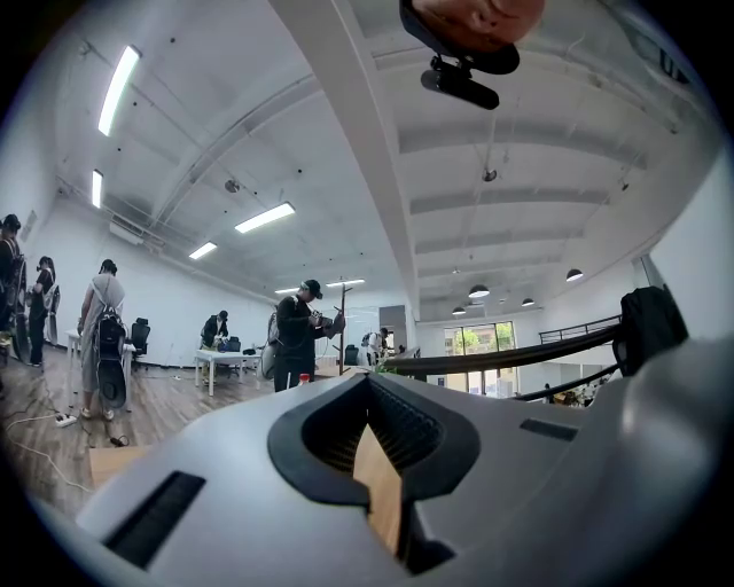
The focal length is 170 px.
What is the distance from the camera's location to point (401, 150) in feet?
5.986

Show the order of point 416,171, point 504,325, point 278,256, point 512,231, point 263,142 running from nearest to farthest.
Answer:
point 263,142, point 416,171, point 512,231, point 278,256, point 504,325

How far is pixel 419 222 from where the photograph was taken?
343.4cm

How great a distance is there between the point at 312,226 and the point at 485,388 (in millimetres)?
8301

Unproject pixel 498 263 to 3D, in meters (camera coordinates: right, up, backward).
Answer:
(4.251, 0.916, -4.754)

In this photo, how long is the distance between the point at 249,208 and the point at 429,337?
652.2cm

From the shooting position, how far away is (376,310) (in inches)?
210.06

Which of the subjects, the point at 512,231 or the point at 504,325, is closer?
the point at 512,231

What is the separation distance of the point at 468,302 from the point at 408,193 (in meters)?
4.865

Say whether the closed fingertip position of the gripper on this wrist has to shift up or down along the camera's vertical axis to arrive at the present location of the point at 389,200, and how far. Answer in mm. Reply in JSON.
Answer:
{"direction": "up", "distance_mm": 701}

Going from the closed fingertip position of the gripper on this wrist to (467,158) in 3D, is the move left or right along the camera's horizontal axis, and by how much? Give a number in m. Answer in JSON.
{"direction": "right", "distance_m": 1.480}

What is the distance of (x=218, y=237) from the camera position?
3.406 meters

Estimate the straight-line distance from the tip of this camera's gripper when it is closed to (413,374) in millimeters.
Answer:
674

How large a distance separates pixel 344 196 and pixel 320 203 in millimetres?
459

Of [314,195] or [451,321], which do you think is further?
[451,321]

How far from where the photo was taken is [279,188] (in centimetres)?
241.8

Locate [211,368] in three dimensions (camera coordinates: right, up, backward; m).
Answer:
(-2.645, -1.323, -2.226)

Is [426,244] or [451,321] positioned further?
[451,321]

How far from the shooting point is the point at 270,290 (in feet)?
18.644

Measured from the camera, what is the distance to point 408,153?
1.822 m

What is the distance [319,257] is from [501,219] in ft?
15.211

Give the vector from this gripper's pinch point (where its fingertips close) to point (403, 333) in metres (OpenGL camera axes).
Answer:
(1.105, -1.208, -4.979)

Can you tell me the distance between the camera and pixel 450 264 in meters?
5.014

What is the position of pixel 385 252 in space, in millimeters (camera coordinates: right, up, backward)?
(521, 1031, -4512)

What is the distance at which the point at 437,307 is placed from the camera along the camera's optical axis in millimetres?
6124

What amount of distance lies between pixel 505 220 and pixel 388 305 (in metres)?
3.870

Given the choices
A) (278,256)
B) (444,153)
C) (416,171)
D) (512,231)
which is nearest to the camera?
(444,153)
